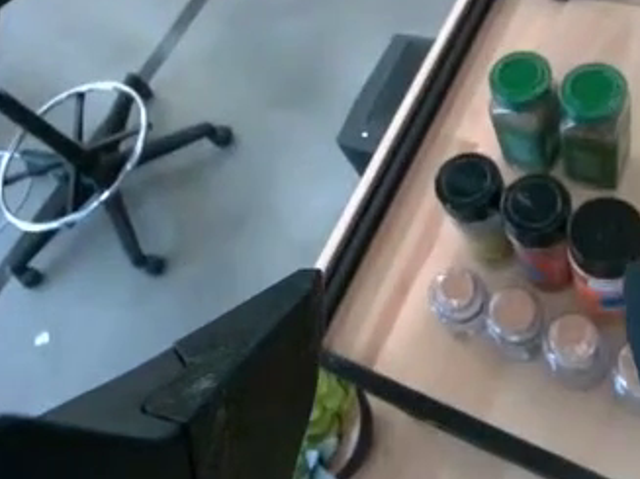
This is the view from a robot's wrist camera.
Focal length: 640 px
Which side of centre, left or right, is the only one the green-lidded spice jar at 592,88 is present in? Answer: Right.
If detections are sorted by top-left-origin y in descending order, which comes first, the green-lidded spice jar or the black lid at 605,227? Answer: The black lid.
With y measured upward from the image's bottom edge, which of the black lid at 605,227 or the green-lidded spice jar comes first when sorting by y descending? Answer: The green-lidded spice jar.
